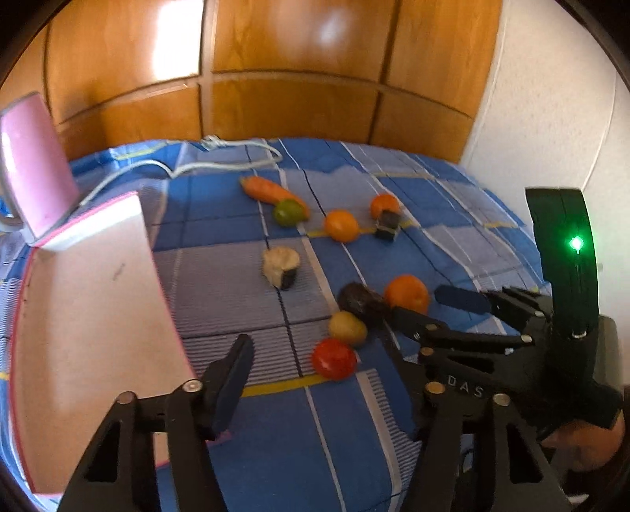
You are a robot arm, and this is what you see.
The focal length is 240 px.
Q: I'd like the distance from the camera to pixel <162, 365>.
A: approximately 14.0 centimetres
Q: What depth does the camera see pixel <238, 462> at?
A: approximately 11.0 centimetres
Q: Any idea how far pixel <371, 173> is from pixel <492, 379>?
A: approximately 40.3 centimetres
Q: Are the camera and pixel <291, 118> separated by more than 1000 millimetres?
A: no
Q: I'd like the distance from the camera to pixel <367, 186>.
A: approximately 34.6 centimetres
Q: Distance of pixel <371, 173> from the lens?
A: approximately 40.7 centimetres
